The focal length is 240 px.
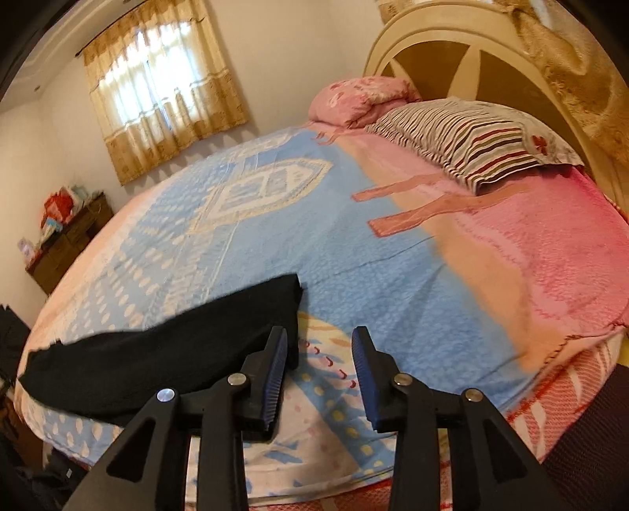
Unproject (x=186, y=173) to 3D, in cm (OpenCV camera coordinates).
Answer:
(-71.2, -53.2, 110.9)

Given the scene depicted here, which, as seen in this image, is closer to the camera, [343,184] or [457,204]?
[457,204]

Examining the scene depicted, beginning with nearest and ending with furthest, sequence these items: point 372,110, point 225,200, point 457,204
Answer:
point 457,204, point 225,200, point 372,110

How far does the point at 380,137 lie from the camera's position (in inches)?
25.40

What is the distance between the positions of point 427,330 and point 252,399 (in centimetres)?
11.3

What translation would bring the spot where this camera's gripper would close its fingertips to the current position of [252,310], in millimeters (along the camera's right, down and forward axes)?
(-59, -1, 83)

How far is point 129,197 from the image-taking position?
2012mm

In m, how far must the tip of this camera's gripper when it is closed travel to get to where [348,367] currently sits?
0.03

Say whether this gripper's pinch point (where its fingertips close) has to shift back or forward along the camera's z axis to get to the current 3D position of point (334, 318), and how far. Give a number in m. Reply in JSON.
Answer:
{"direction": "forward", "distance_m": 0.046}

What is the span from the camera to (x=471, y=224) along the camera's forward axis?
8.43 inches

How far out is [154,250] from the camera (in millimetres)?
464

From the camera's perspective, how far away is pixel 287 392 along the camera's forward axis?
13.8 cm

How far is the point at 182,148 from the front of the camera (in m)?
1.84

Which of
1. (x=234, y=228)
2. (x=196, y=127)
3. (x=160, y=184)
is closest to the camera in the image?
(x=234, y=228)

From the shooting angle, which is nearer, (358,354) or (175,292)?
(358,354)

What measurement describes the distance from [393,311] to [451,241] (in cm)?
9.7

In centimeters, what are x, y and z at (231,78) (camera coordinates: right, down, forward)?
(-74.9, -169.8, 152.7)

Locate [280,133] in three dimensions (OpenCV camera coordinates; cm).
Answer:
(-19.7, -75.5, 116.4)

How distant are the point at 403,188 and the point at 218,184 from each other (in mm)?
571

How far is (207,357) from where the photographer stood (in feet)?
0.62

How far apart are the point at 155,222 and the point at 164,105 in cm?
189.3

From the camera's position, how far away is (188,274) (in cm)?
33.9

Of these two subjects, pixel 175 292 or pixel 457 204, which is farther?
pixel 175 292

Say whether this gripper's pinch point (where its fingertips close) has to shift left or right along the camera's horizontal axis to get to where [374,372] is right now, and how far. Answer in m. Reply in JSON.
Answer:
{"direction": "right", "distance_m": 0.020}

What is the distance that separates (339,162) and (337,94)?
0.61 metres

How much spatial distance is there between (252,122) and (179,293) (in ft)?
7.08

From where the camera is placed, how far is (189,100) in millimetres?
1563
